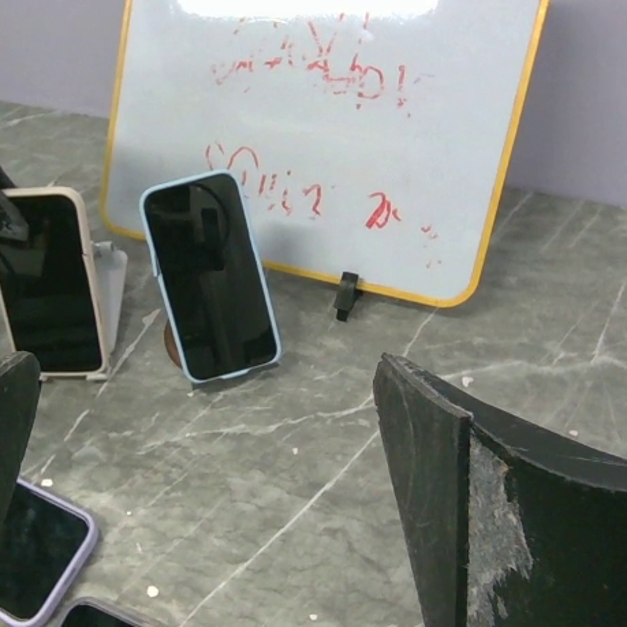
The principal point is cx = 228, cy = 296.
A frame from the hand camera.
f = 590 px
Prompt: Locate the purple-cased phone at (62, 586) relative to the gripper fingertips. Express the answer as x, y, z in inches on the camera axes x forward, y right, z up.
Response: (8.2, -3.7, -6.2)

